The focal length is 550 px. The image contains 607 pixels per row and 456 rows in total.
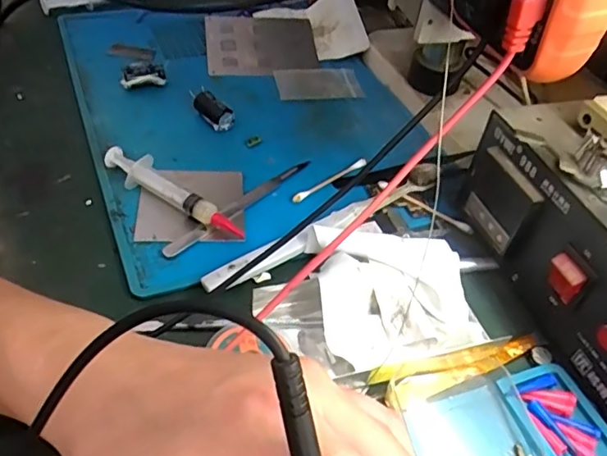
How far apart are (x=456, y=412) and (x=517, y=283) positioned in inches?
3.65

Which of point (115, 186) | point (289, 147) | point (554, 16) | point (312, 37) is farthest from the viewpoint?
point (312, 37)

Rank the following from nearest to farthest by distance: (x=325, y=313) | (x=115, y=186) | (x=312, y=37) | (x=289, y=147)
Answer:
(x=325, y=313) → (x=115, y=186) → (x=289, y=147) → (x=312, y=37)

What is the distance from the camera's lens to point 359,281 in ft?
1.00

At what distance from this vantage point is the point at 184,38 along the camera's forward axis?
502mm

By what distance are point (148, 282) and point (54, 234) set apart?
71mm

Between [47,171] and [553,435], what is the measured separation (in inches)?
13.36

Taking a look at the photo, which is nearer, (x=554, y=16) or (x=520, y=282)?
(x=554, y=16)

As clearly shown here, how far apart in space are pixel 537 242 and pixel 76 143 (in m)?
0.31

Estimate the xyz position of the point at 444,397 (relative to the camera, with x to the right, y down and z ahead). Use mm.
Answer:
(71, 86, 278)

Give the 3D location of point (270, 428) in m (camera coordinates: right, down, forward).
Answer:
(-0.009, 0.055, 0.149)

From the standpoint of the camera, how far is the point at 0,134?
0.38 metres

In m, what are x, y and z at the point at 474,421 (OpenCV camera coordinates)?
(0.084, 0.095, 0.270)

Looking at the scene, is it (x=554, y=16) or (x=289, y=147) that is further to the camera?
(x=289, y=147)

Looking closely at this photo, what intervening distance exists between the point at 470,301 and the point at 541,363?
0.05 metres

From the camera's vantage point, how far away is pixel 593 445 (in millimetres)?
262

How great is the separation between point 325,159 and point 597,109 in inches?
7.06

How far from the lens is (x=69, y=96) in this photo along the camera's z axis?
0.44 meters

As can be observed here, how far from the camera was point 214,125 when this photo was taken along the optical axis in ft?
1.34

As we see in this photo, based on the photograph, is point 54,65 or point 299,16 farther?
point 299,16

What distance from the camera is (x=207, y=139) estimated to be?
0.41m

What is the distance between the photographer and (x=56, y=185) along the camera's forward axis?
36.2cm

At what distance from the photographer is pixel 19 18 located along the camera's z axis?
1.630ft
